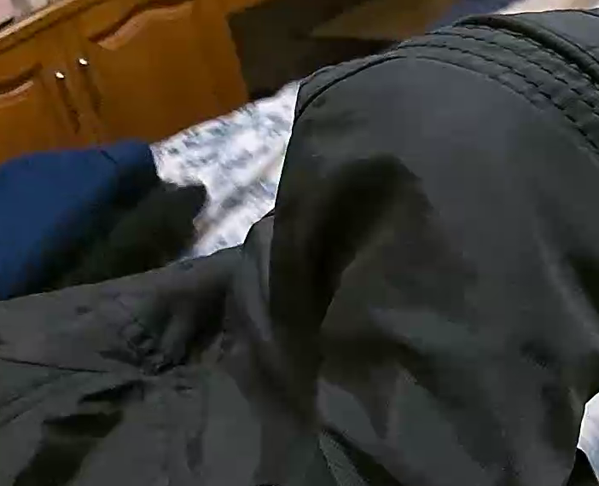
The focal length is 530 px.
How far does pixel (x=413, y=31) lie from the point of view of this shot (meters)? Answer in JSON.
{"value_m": 1.049}
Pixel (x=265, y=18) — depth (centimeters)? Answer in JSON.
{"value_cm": 121.1}
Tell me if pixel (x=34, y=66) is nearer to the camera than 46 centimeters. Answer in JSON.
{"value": false}
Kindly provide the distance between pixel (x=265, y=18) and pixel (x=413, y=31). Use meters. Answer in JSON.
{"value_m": 0.373}
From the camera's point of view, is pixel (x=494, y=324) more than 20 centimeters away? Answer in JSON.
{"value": false}
